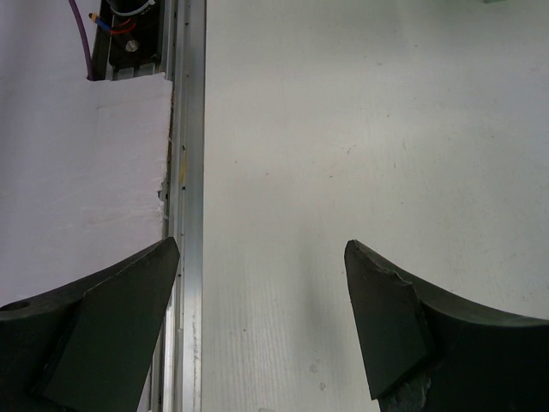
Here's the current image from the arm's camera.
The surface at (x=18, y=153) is 0.0 centimeters above the work surface.
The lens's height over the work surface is 31.1 centimeters.
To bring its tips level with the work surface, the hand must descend 16.8 centimeters.
